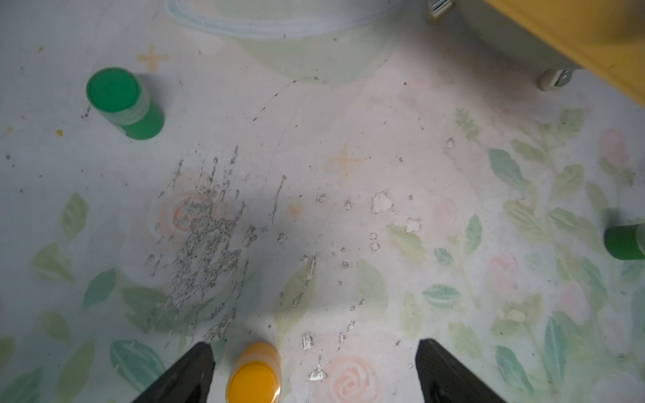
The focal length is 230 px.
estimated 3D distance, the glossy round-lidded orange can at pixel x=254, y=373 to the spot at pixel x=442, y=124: 10.2 in
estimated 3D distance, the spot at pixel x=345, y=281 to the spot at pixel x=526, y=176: 8.8 in
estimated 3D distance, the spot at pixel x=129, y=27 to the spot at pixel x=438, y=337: 14.1 in
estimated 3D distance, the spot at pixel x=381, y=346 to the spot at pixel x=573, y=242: 9.2 in
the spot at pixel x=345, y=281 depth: 7.3 in
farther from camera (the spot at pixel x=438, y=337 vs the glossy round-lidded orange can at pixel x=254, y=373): the spot at pixel x=438, y=337
